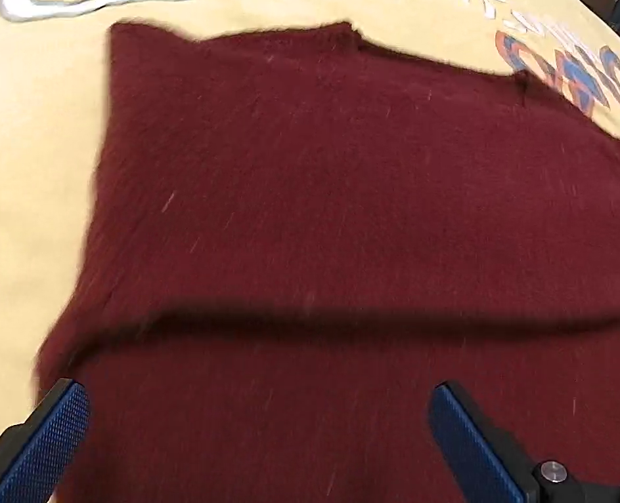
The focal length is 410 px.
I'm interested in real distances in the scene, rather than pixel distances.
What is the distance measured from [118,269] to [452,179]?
0.21 meters

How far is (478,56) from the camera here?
350 millimetres

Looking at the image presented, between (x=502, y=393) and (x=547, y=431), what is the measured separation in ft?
0.14

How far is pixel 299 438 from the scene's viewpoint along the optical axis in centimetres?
16.2

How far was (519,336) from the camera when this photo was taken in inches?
8.50

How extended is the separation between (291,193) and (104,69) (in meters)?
0.18

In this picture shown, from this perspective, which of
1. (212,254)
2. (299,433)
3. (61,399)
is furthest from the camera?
(212,254)

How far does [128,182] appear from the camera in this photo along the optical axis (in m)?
0.20

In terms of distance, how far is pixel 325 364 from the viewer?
182mm

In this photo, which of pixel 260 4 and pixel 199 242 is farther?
pixel 260 4

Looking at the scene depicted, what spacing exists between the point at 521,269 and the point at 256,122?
0.19 m

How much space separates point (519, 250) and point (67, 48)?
1.243 ft

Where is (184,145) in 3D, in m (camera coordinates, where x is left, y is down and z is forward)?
(0.070, -0.061, 0.220)

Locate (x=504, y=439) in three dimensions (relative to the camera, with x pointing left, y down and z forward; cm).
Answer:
(-4.9, 4.4, 8.3)

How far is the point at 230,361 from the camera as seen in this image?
17.2 centimetres

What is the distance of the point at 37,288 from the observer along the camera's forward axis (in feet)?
0.59

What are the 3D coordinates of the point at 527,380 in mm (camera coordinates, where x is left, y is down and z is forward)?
(-130, 73, 205)

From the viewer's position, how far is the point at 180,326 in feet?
0.57

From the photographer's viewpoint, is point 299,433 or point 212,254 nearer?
point 299,433

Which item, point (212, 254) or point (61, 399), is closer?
point (61, 399)

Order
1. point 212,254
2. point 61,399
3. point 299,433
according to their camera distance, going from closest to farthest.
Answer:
1. point 61,399
2. point 299,433
3. point 212,254

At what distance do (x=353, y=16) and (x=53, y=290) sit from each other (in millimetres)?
339

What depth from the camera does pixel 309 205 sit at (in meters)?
0.22
